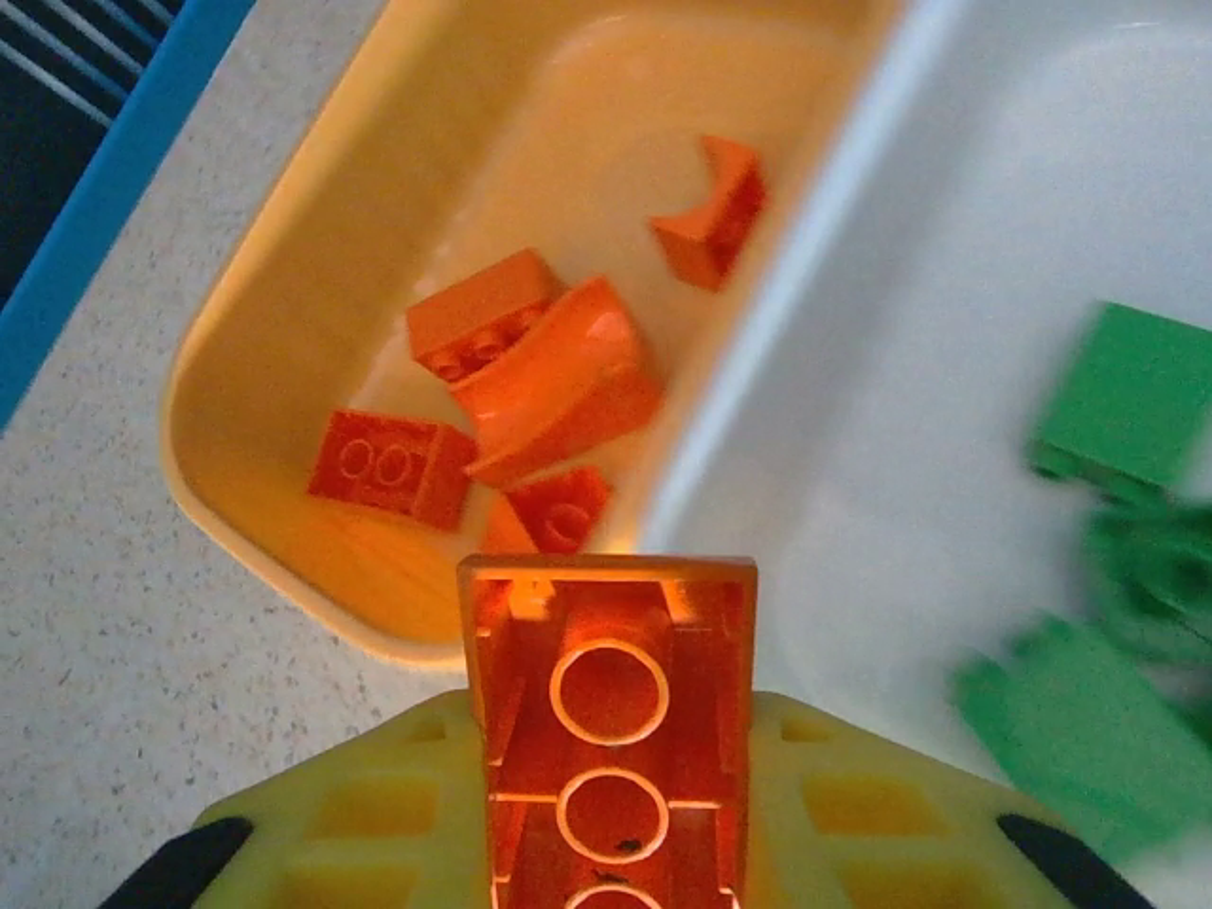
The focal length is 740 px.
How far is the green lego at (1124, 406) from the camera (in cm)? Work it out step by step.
Physical size ≈ 4.2 cm
Endpoints: (1096, 483), (1159, 316)
Size in pixels = √((1159 - 1096)² + (483 - 316)²) = 178 px
Depth = focal length × physical size / size in pixels = 740 × 4.2 / 178 = 17.5 cm
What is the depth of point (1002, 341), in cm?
19.6
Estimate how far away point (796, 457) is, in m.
0.195
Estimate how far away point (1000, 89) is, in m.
0.203
